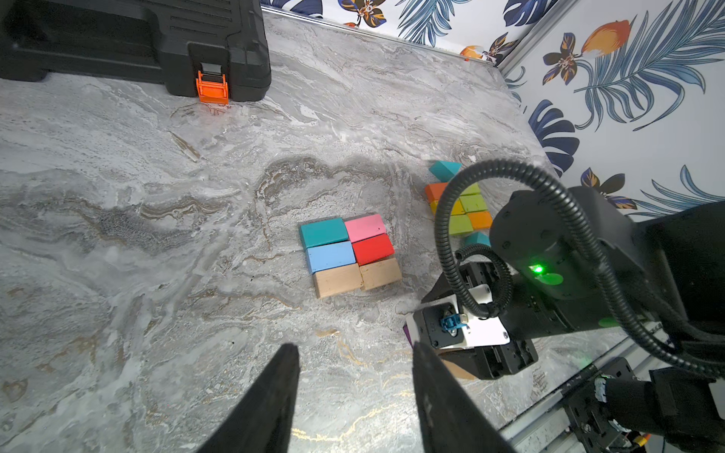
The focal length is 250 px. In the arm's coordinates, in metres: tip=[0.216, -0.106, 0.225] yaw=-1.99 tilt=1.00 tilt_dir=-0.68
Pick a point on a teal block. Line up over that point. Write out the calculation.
Teal block: at (326, 231)
Where the gripper would land: (281, 356)
Error right in the image ≈ 0.037 m
Error up in the image ≈ 0.137 m
Image right, in the arm's axes = (cos(yaw), sin(yaw)) = (cos(-1.99), sin(-1.99)) = (-0.407, -0.913)
Image up, in the arm's axes = (-sin(yaw), cos(yaw)) = (0.913, -0.407)
Move = error right · image right + error up · image up = 0.037 · (-0.407, -0.913) + 0.137 · (0.913, -0.407) = (0.110, -0.090) m
Goal = tip + move = (0.216, -0.106) + (0.110, -0.090) = (0.326, -0.196) m
Length of the move = √(0.110² + (-0.090)²) = 0.142 m
Lined up before the move (within 0.02 m)? 0.142 ≥ 0.02, so no
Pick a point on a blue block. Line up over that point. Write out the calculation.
Blue block: at (333, 255)
Where the gripper would land: (281, 356)
Error right in the image ≈ 0.049 m
Error up in the image ≈ 0.108 m
Image right, in the arm's axes = (cos(yaw), sin(yaw)) = (cos(-1.99), sin(-1.99)) = (-0.407, -0.913)
Image up, in the arm's axes = (-sin(yaw), cos(yaw)) = (0.913, -0.407)
Move = error right · image right + error up · image up = 0.049 · (-0.407, -0.913) + 0.108 · (0.913, -0.407) = (0.079, -0.089) m
Goal = tip + move = (0.216, -0.106) + (0.079, -0.089) = (0.295, -0.195) m
Length of the move = √(0.079² + (-0.089)²) = 0.119 m
Lined up before the move (within 0.02 m)? 0.119 ≥ 0.02, so no
